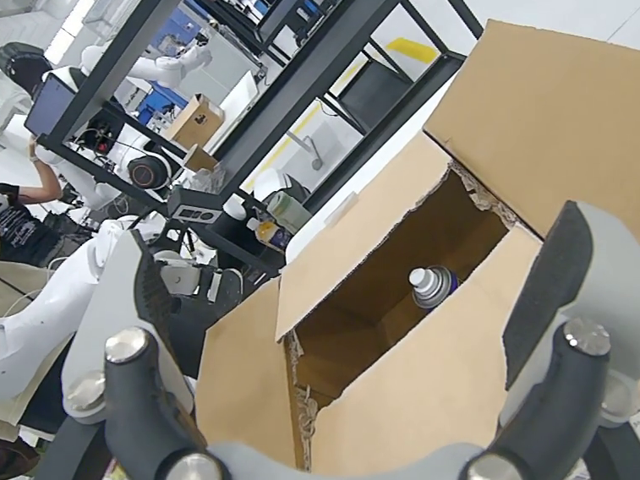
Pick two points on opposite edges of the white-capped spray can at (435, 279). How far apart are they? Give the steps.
Actual span ~ 3.7 cm
Endpoints: (413, 296), (448, 270)
Span in pixels = sqrt((448 - 413)**2 + (296 - 270)**2) = 44 px
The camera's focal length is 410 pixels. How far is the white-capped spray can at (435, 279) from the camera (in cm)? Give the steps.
Depth = focal length * actual span / span in pixels = 410 * 3.7 / 44 = 34.5 cm
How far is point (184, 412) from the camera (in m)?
0.071
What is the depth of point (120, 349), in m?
0.074
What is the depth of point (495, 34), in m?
0.369
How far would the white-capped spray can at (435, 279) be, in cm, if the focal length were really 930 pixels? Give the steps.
Depth = focal length * actual span / span in pixels = 930 * 3.7 / 44 = 78.2 cm
